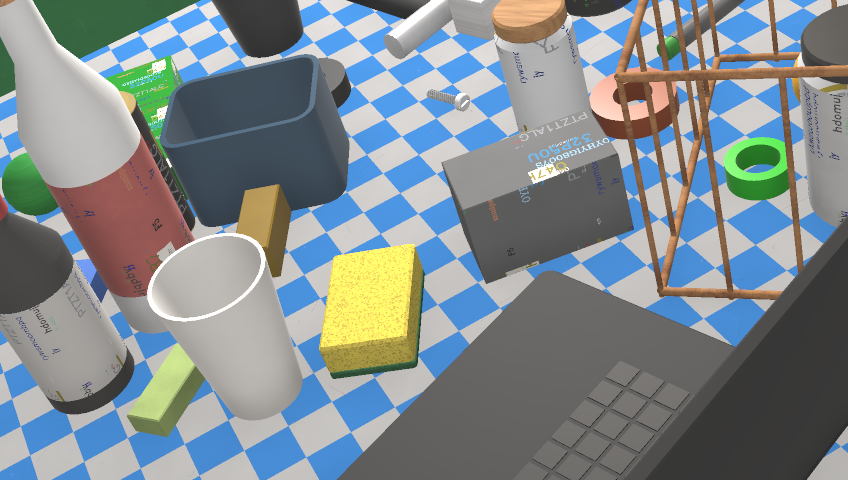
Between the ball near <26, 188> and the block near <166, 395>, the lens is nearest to the block.
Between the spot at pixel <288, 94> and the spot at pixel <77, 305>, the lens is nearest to the spot at pixel <77, 305>.
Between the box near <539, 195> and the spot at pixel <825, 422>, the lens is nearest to the spot at pixel <825, 422>.
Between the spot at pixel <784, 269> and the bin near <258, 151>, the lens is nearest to the spot at pixel <784, 269>.
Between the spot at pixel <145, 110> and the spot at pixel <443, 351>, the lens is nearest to the spot at pixel <443, 351>.
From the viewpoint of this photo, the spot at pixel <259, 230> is 100.6 centimeters away.
